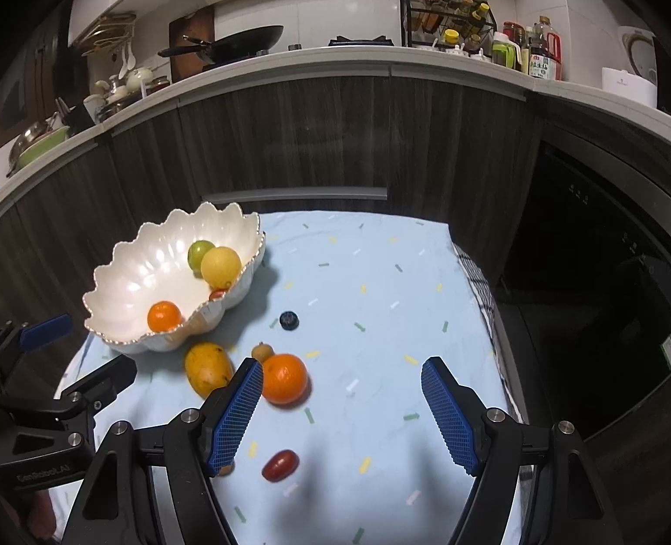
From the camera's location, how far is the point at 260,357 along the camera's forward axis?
0.813 ft

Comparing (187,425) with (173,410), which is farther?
(173,410)

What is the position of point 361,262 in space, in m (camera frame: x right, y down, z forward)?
(0.036, -0.014, 0.375)

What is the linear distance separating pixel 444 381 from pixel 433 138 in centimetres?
65.6

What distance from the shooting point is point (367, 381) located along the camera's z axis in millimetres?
236

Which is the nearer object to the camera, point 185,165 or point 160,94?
point 160,94

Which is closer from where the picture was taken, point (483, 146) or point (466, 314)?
point (466, 314)

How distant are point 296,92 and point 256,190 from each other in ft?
1.030

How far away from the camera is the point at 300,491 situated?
0.157 metres

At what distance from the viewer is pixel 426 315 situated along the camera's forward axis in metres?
0.289

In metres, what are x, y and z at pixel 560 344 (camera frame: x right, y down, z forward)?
(0.522, 0.156, 0.443)

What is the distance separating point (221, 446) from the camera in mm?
65

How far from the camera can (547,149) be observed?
44.9 cm

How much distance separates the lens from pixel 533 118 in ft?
1.549

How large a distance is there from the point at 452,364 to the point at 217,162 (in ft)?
2.543

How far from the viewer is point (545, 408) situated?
0.432 metres

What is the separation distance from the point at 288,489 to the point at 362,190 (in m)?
0.688
